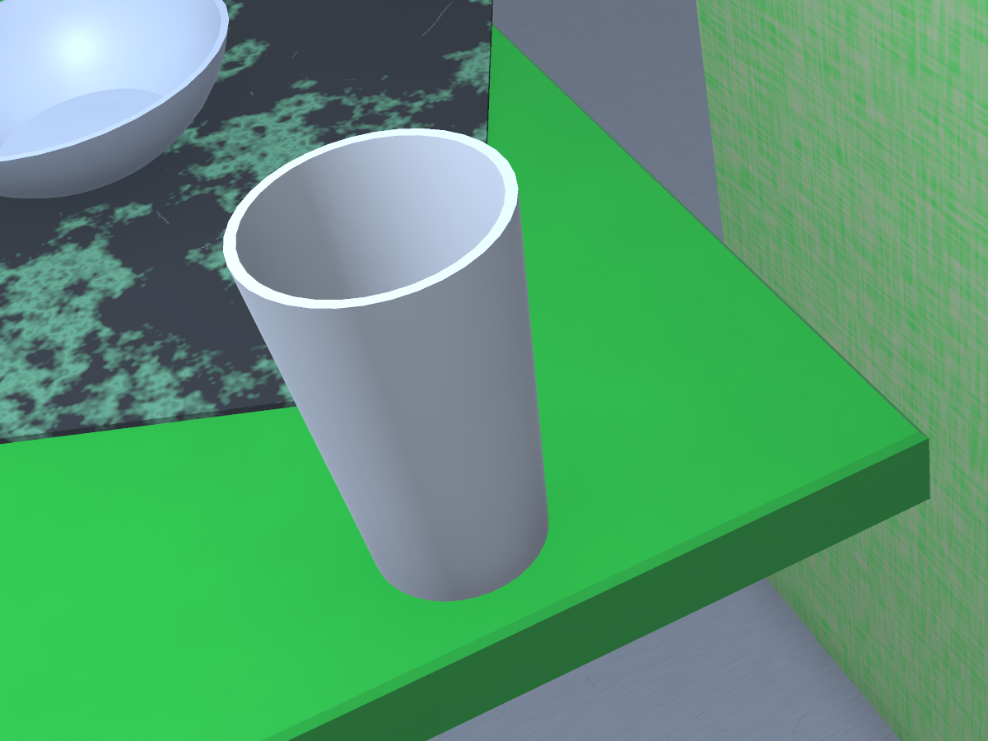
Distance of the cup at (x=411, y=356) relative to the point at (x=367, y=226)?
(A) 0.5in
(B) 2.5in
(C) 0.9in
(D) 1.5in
B
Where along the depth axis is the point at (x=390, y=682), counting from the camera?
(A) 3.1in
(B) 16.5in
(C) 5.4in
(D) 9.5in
B
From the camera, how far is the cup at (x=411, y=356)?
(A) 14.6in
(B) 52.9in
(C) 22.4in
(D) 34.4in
A
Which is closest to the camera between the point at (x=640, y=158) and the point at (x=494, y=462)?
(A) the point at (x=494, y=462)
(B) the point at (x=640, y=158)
A
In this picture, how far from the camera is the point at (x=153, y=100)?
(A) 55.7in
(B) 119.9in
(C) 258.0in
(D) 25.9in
D
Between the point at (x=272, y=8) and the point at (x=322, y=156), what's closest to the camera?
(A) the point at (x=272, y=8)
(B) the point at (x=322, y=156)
B
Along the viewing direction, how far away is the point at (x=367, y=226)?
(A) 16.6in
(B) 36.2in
A
